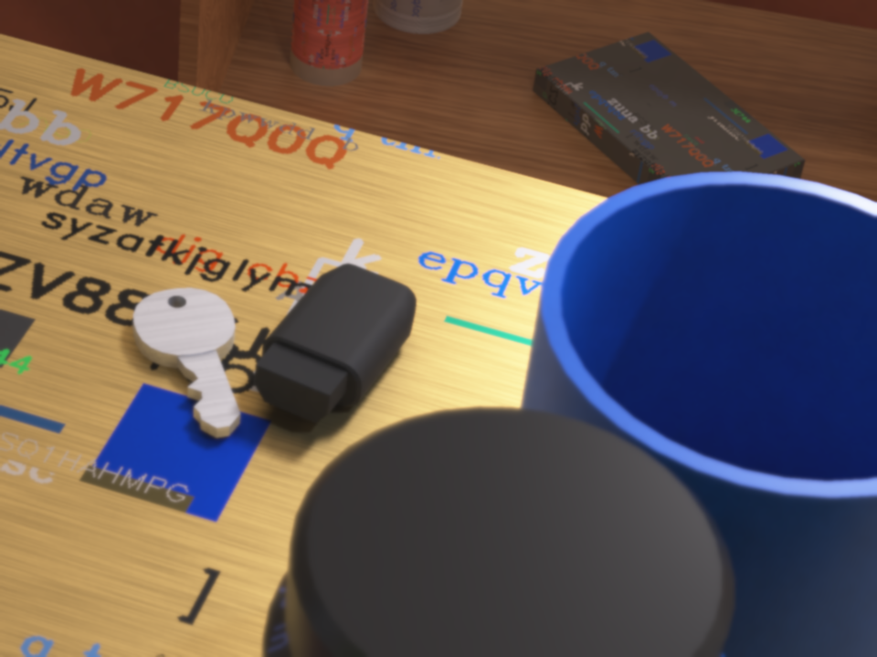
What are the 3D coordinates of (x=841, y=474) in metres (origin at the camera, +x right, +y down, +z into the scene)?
(0.072, 0.026, 0.408)

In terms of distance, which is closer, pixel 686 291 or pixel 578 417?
pixel 578 417

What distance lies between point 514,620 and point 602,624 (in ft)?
0.035

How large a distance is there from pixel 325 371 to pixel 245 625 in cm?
6.1

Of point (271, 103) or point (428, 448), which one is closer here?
point (428, 448)

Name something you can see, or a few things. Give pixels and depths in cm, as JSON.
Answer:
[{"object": "key", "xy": [193, 349], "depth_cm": 47.3}]

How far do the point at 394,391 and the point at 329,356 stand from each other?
19 millimetres

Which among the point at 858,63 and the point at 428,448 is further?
the point at 858,63

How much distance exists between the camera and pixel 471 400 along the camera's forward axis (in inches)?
18.73

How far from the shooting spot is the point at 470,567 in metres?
0.283

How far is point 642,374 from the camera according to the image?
1.320 ft

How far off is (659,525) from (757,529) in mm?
41

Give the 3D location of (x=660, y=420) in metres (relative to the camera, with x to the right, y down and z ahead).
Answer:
(0.040, 0.017, 0.412)

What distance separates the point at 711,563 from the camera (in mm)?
288

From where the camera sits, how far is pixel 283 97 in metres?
1.638

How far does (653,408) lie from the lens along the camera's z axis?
41.0 centimetres

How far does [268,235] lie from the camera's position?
1.669 feet

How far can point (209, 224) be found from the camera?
510 mm
